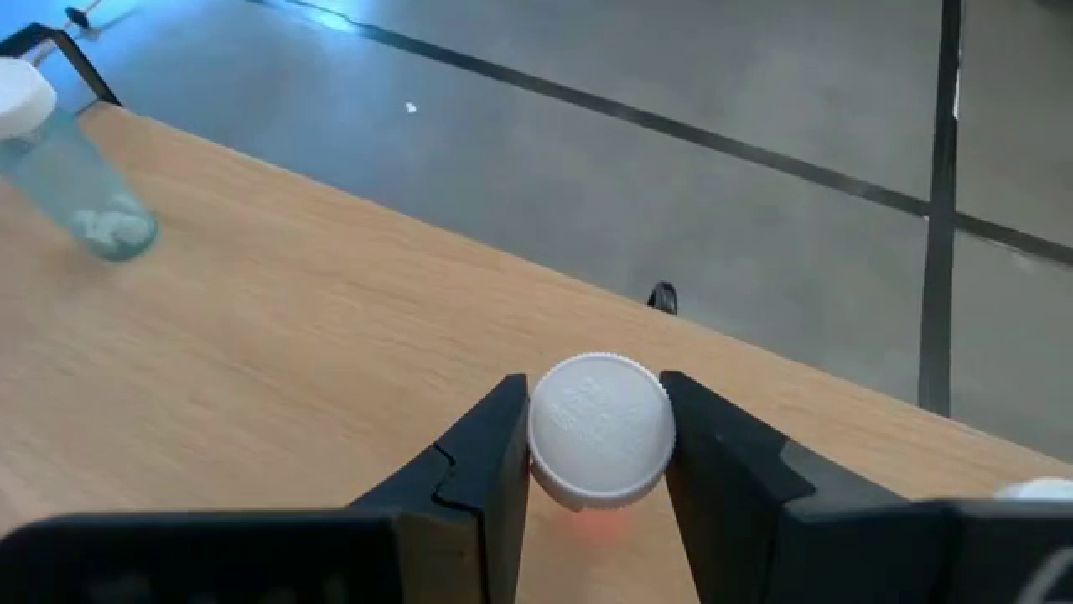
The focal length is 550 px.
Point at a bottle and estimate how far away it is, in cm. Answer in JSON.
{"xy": [599, 432], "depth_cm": 9.0}
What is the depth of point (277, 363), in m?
0.171
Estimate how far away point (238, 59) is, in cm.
165.5
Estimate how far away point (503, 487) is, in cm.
7.3
